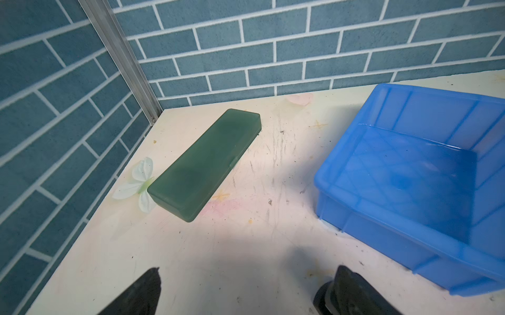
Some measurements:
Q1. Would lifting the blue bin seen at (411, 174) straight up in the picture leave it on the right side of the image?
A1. yes

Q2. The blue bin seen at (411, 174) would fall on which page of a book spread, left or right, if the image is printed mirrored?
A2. left

